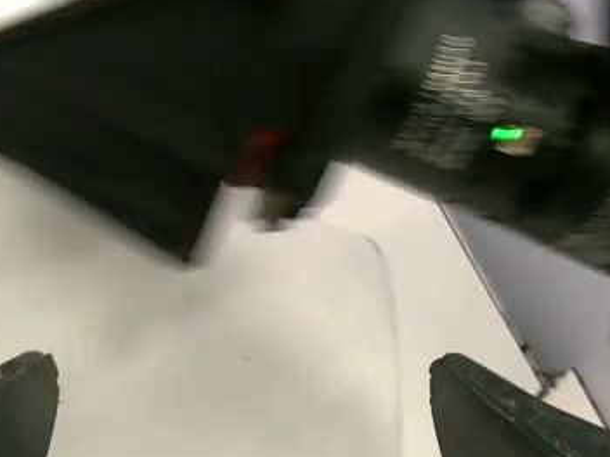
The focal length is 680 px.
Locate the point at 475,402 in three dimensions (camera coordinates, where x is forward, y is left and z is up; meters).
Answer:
(0.120, -0.030, -0.031)

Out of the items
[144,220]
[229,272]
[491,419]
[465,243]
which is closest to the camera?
[491,419]

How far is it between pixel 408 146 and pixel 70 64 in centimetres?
7.9

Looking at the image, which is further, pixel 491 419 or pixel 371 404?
pixel 371 404

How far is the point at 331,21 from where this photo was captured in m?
0.136

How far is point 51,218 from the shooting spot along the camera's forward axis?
1.283 ft

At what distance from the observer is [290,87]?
144 mm

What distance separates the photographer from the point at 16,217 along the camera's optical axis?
1.238 ft

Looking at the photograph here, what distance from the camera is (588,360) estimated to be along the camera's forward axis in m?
0.700

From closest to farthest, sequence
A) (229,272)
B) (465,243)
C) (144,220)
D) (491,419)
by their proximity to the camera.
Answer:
1. (491,419)
2. (144,220)
3. (229,272)
4. (465,243)

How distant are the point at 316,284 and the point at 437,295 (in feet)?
0.533

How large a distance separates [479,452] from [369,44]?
80mm

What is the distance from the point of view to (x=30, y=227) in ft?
1.246

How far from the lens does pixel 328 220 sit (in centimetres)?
55.9

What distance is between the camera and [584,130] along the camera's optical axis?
0.560ft

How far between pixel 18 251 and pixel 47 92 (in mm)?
249

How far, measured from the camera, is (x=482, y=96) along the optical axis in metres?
0.162

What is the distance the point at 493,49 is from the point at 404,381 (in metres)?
0.414

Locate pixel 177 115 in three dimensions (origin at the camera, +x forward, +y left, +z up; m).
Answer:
(0.147, 0.027, 0.024)

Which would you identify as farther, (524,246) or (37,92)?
(524,246)

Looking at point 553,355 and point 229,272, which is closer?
point 229,272

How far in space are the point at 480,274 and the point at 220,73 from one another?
25.19 inches

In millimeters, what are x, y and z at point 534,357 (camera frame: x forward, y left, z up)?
(715, -242, -135)
